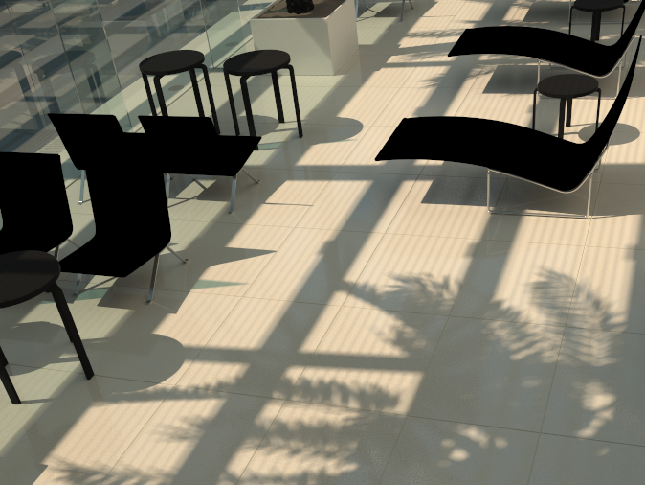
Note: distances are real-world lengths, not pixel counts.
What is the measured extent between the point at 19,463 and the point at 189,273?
2.32m

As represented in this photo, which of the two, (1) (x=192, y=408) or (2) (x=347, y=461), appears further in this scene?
(1) (x=192, y=408)

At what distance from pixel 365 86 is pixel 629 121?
315 centimetres

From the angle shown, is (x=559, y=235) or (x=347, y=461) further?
(x=559, y=235)

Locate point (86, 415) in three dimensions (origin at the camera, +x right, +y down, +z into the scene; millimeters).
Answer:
(-1566, 1128, 5491)

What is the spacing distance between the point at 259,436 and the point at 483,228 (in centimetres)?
295

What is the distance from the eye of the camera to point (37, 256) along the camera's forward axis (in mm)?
5857

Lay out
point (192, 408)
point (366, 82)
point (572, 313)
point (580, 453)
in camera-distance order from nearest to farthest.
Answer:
point (580, 453) < point (192, 408) < point (572, 313) < point (366, 82)

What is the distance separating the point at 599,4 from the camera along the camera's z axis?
10323 mm

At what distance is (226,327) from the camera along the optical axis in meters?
6.23

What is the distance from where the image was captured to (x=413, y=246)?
6956mm

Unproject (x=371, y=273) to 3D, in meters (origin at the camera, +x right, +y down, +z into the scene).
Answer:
(0.39, 0.24, 6.66)

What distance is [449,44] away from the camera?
11441 millimetres

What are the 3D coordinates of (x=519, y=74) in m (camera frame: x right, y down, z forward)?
(2.27, -1.87, 10.19)

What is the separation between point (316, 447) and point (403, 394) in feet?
2.32

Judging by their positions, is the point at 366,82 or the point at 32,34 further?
the point at 366,82

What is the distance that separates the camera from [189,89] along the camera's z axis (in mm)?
11089

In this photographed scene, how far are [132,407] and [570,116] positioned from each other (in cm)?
539

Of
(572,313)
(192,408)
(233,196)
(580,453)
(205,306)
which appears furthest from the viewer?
(233,196)

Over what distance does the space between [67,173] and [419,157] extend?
372 centimetres

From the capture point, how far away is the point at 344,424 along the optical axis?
5.09 metres

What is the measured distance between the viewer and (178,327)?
631 centimetres

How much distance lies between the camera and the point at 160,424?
17.4 ft
